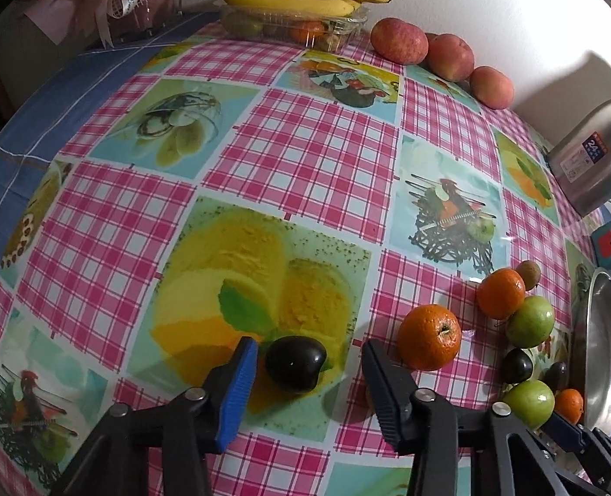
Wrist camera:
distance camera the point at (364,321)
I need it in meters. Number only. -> 0.14
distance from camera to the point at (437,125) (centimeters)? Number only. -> 23
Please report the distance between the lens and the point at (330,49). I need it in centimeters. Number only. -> 26
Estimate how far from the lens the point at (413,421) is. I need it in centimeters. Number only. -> 6
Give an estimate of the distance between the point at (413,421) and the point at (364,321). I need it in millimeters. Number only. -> 81
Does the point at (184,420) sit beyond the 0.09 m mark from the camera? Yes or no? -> No
